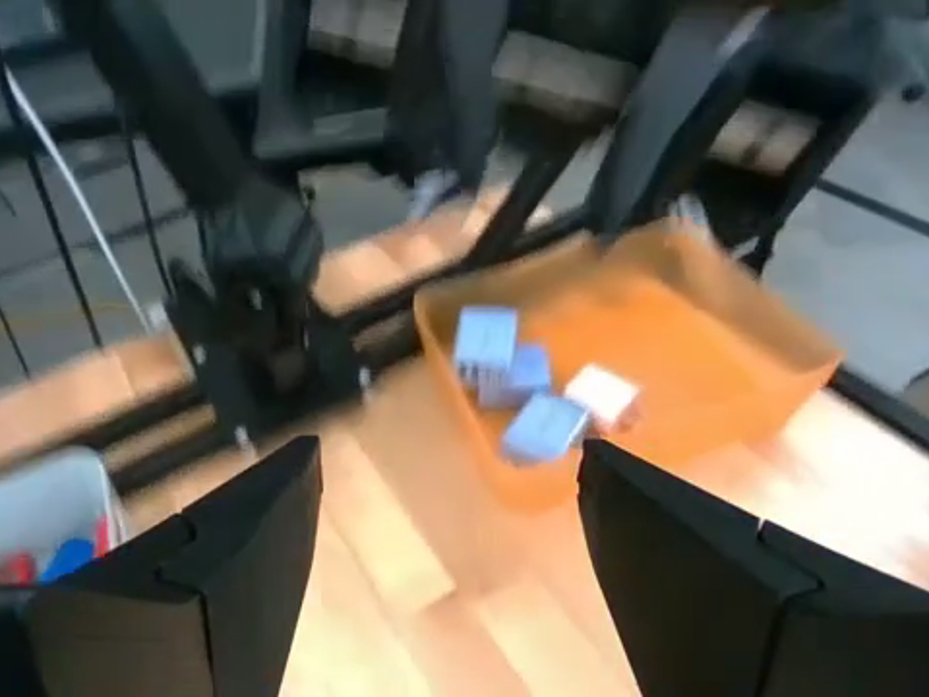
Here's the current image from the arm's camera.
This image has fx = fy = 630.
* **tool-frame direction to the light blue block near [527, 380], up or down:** Down.
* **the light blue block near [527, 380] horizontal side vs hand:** Right.
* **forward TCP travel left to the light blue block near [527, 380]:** 35cm.
